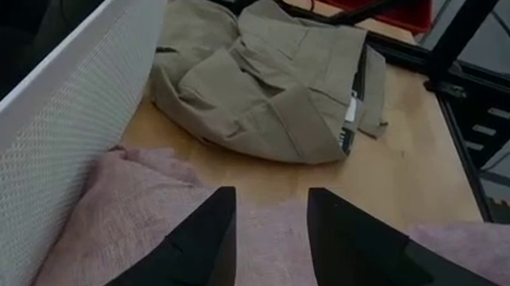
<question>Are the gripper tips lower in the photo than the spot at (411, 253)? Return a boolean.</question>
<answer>False</answer>
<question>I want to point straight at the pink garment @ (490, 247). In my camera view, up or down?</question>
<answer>down</answer>
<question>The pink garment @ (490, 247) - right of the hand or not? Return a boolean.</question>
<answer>True</answer>
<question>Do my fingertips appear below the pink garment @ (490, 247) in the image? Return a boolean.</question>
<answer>False</answer>
